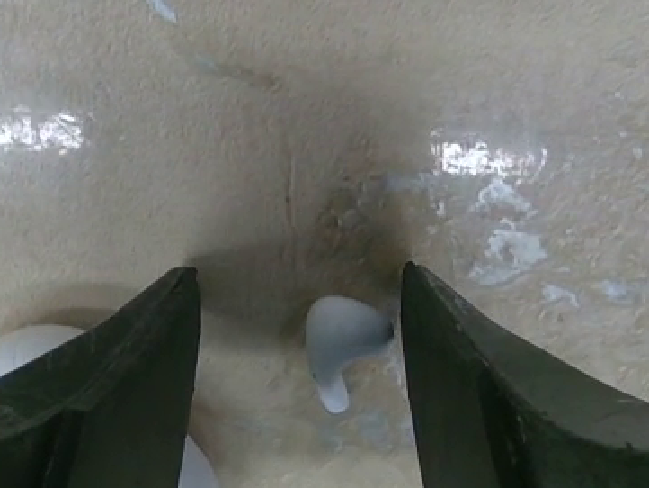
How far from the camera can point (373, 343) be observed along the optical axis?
15.5 cm

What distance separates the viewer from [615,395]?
0.082m

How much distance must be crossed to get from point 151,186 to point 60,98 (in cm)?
2.4

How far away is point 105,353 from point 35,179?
0.059 meters

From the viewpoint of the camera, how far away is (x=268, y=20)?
0.127m

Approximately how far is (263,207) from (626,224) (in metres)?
0.077

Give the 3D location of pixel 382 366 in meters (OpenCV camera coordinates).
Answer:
(0.013, 0.028, 0.164)

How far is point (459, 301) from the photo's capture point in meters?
0.119

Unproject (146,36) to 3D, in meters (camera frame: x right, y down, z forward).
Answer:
(-0.033, -0.038, 0.127)

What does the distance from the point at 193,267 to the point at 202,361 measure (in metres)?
0.026

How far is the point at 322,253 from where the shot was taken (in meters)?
0.150

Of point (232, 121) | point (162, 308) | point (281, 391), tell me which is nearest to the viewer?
point (162, 308)

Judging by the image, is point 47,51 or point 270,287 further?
point 270,287

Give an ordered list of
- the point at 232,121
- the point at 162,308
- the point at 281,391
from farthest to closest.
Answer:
the point at 281,391, the point at 232,121, the point at 162,308

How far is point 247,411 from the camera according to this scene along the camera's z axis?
0.168 m

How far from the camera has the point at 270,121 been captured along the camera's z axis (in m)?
0.136

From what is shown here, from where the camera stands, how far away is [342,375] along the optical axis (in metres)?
0.165

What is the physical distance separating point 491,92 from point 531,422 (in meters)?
0.082

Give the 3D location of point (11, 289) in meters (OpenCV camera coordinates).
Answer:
(-0.067, 0.010, 0.150)

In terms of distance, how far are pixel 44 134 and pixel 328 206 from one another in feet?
0.190

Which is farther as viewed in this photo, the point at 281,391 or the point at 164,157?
the point at 281,391

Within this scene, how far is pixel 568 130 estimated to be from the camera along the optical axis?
0.140 meters

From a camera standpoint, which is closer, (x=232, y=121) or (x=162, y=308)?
(x=162, y=308)
